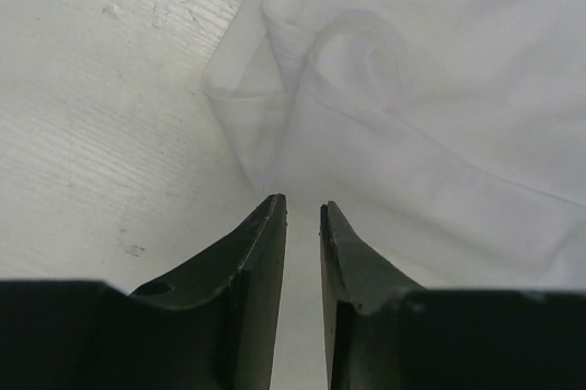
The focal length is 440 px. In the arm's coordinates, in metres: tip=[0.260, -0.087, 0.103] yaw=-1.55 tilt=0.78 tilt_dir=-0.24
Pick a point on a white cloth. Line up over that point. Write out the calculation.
White cloth: pixel (444, 62)
Going straight down, the gripper lands at: (268, 166)
Error right in the image ≈ 0.099 m
Error up in the image ≈ 0.057 m
Image right, in the arm's axes = (cos(yaw), sin(yaw)) = (cos(-1.55), sin(-1.55)) = (0.021, -1.000)
Image up, in the arm's axes = (-sin(yaw), cos(yaw)) = (1.000, 0.021)
Move = error right × image right + error up × image up = 0.099 × (0.021, -1.000) + 0.057 × (1.000, 0.021) = (0.059, -0.098) m
Target = tip + move = (0.260, -0.087) + (0.059, -0.098) = (0.319, -0.185) m
Length of the move = √(0.059² + (-0.098)²) = 0.114 m
Lined up to begin with (within 0.02 m)? 0.114 ≥ 0.02, so no
